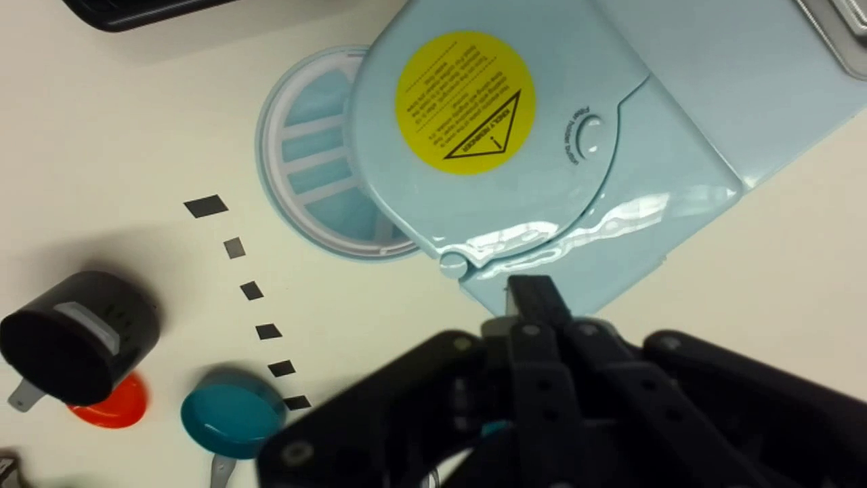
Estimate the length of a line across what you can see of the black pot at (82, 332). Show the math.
True span ≈ 10.4 cm
Edges: (40, 295), (127, 375)
Span in the image = √((127 − 40)² + (375 − 295)²) = 118 px
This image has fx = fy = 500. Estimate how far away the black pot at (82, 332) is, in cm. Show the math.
Depth = focal length × true span / span in the image = 500 × 10.4 / 118 = 44.1 cm
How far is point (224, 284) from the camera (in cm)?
52.0
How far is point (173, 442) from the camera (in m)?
0.62
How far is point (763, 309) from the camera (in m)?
0.49
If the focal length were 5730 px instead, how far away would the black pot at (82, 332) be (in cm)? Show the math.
Depth = focal length × true span / span in the image = 5730 × 10.4 / 118 = 505.0 cm
